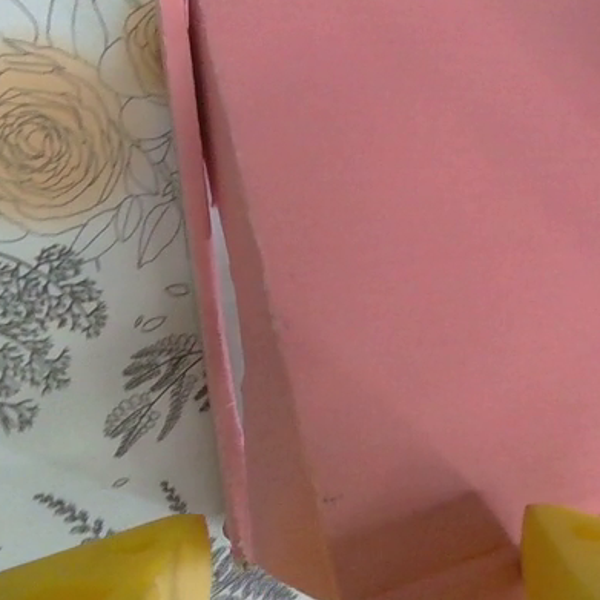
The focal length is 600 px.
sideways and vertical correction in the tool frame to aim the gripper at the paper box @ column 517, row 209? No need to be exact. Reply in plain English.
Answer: It's 3 cm right and 4 cm up in the gripper's frame.
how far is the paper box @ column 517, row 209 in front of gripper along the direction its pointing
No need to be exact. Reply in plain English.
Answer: That'd be 5 cm.
